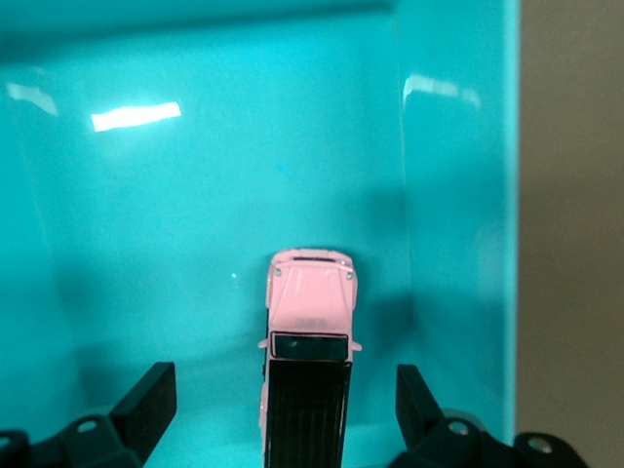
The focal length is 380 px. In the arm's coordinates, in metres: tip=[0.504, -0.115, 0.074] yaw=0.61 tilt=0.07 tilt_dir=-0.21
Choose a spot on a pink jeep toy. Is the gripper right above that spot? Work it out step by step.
Pink jeep toy: pixel (308, 343)
Spot straight below the gripper: (289, 337)
Error right in the image: about 0.010 m
Error up in the image: about -0.003 m
Image right, in the arm's axes = (cos(yaw), sin(yaw)) = (cos(0.61), sin(0.61)) = (0.820, 0.573)
Image up, in the arm's axes = (-sin(yaw), cos(yaw)) = (-0.573, 0.820)
Move = error right * image right + error up * image up = 0.010 * (0.820, 0.573) + (-0.003) * (-0.573, 0.820) = (0.010, 0.003) m
Target = tip + move = (0.504, -0.115) + (0.010, 0.003) = (0.514, -0.112) m
Distance to move = sqrt(0.010^2 + 0.003^2) = 0.010 m
Lined up (within 0.02 m)? 0.010 < 0.02, so yes
